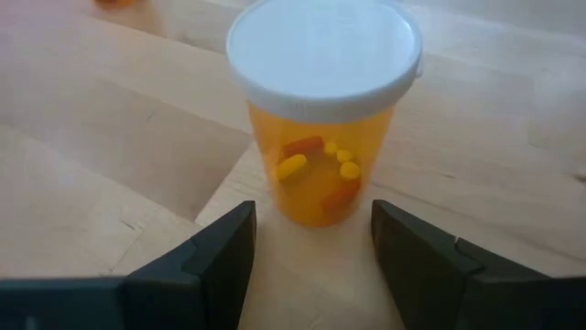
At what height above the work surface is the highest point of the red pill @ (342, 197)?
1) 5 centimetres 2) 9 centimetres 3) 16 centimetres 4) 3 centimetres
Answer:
4
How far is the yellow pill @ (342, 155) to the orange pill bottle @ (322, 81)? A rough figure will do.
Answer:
2 centimetres.
